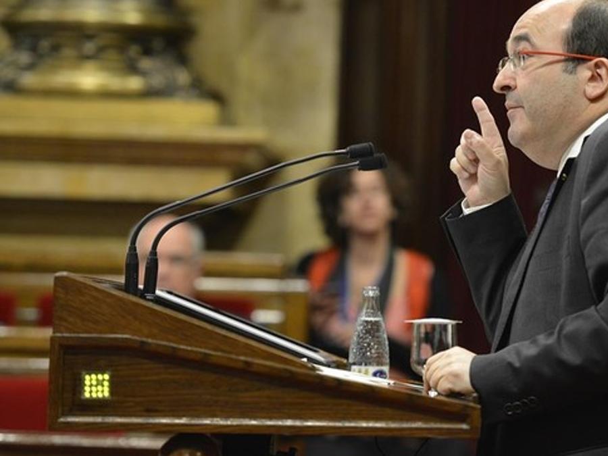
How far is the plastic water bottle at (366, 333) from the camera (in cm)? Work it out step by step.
Opposite edges: (369, 286), (368, 376)
Actual size across the view ≈ 14.6 cm
Size in pixels = √((369 - 368)² + (376 - 286)²) = 90 px
Focal length ≈ 3440 px
Distance = focal length × actual size / size in pixels = 3440 × 14.6 / 90 = 558.0 cm
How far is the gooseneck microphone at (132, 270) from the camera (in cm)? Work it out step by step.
Opposite edges: (124, 283), (372, 144)
Actual size across the view ≈ 44.6 cm
Size in pixels = √((372 - 124)² + (283 - 144)²) = 284 px
Distance = focal length × actual size / size in pixels = 3440 × 44.6 / 284 = 540.2 cm
